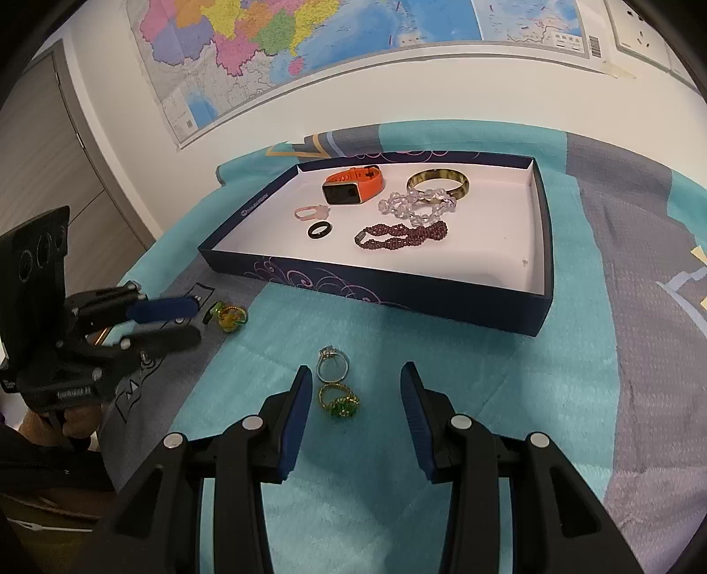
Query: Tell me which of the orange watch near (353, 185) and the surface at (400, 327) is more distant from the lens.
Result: orange watch near (353, 185)
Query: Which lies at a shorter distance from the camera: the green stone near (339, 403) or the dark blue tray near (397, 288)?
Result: green stone
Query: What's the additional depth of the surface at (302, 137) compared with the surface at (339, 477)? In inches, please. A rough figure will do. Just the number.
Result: 12
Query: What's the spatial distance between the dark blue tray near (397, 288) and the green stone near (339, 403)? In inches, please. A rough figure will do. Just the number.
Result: 3
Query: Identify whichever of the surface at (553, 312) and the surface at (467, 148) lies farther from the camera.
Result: surface at (467, 148)
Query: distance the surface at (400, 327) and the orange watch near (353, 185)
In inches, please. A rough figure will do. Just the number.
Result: 6
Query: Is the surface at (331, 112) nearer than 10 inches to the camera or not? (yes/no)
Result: No
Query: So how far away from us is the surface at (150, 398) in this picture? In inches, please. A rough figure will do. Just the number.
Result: 7
